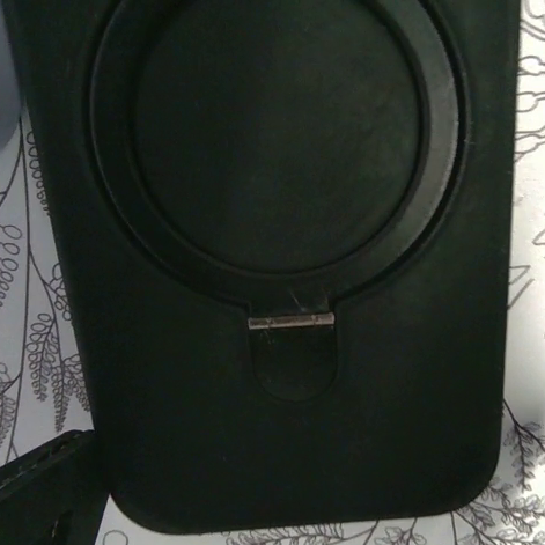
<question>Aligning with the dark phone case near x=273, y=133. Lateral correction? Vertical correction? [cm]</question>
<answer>1.1 centimetres to the left / 5.9 centimetres up.</answer>
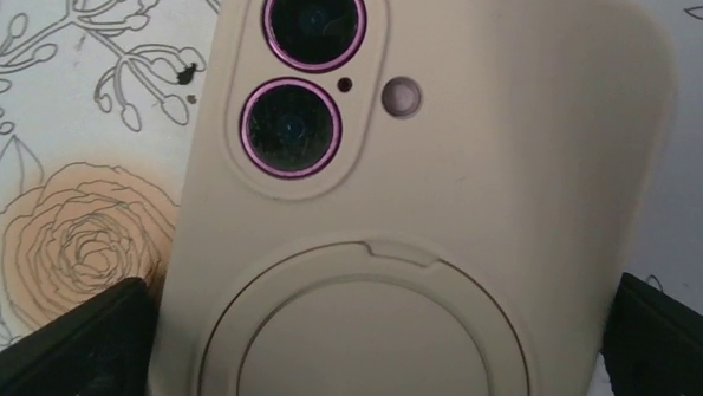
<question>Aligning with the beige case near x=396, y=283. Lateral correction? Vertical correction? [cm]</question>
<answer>0.2 centimetres to the right / 1.1 centimetres up.</answer>
